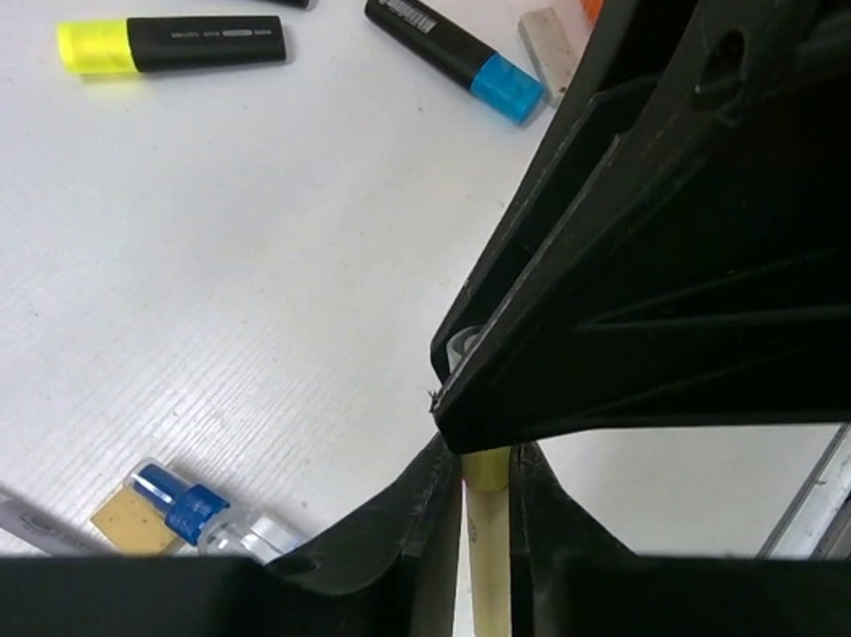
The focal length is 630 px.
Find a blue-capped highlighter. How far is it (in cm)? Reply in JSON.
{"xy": [469, 61], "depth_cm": 33.1}
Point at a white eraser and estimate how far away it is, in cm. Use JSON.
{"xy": [540, 29], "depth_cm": 34.5}
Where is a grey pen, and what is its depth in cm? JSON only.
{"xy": [23, 520], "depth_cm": 26.7}
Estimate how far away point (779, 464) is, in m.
0.33
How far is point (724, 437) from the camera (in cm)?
33.1
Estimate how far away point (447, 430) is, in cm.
11.6
